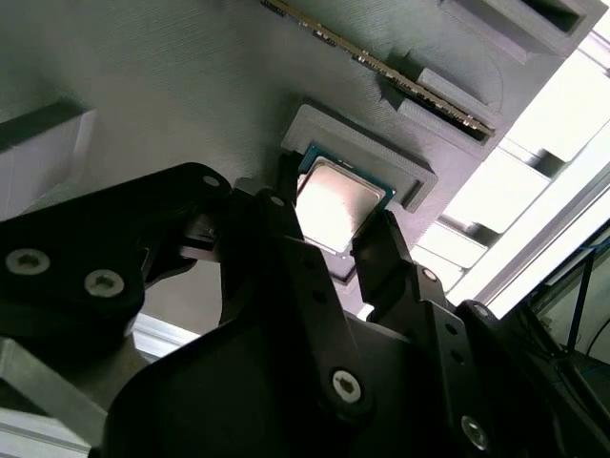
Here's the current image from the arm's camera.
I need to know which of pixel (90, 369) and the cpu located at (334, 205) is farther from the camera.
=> the cpu located at (334, 205)
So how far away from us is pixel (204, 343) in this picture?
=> 7 cm
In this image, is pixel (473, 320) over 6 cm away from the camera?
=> yes
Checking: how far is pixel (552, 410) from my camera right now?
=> 8 cm
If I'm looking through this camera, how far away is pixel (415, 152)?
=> 15 cm
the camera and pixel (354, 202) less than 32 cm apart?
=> yes
